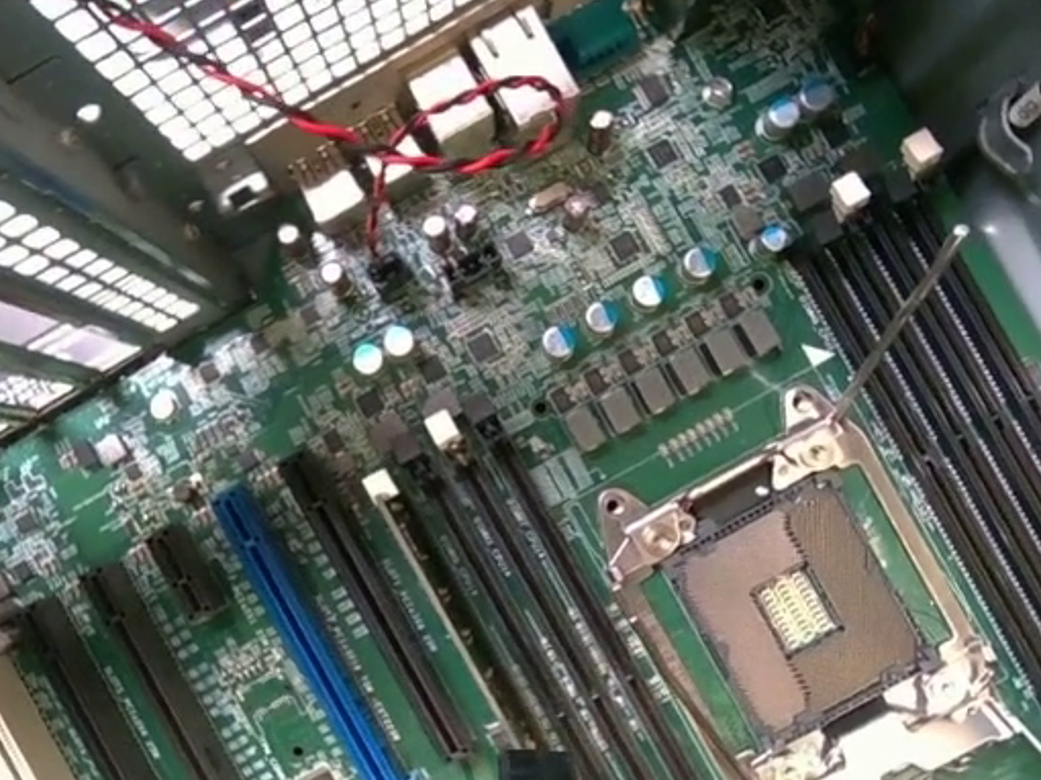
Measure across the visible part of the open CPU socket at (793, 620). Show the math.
Real span ≈ 7.9 cm
Edge pixels: (670, 688), (932, 545)
Span in the image = √((932 - 670)² + (688 - 545)²) = 298 px
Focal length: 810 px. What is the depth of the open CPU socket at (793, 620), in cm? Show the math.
Depth = focal length × real span / span in the image = 810 × 7.9 / 298 = 21.5 cm
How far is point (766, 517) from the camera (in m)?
0.211
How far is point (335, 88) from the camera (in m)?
0.181
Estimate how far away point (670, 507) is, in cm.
20.9
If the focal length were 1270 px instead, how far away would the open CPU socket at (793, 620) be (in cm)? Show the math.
Depth = focal length × real span / span in the image = 1270 × 7.9 / 298 = 33.7 cm
